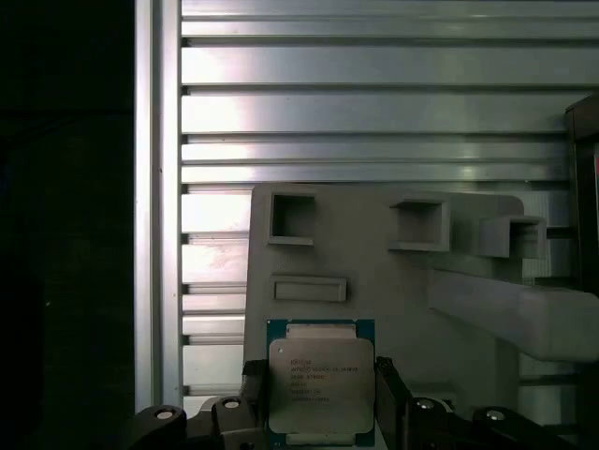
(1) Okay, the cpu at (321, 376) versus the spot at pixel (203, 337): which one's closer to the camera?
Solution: the cpu at (321, 376)
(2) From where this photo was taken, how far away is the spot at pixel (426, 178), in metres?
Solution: 0.301 m
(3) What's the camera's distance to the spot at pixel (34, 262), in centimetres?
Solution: 110.4 cm
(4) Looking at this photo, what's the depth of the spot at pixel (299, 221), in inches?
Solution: 11.5 in
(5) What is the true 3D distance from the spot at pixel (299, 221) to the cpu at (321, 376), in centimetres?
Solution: 15.8 cm
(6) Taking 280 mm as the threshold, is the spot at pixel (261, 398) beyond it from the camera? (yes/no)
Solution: no
